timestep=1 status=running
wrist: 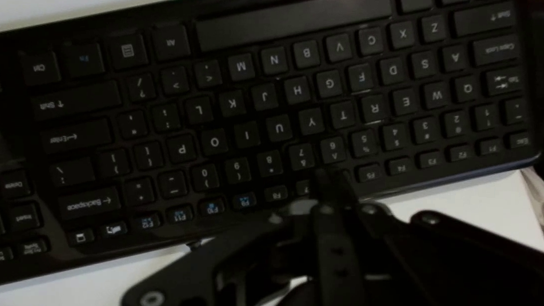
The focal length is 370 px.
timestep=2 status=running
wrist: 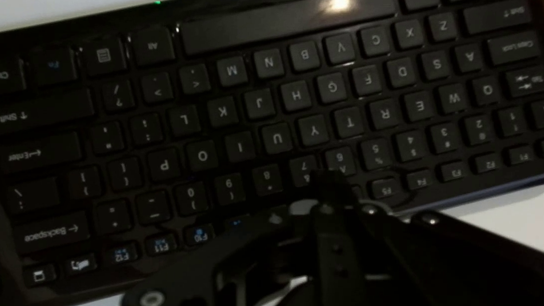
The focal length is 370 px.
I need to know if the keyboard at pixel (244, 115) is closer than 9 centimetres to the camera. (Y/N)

N

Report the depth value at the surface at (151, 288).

8.8 centimetres

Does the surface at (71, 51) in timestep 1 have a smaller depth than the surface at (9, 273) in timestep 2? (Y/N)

N

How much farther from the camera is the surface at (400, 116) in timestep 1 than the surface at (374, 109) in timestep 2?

3.0 centimetres

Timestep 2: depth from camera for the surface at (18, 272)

16.7 centimetres

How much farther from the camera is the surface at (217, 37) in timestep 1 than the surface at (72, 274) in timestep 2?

3.4 centimetres

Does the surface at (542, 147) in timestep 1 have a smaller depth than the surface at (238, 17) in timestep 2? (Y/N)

N

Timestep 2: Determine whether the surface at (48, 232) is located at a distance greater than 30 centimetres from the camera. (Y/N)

N

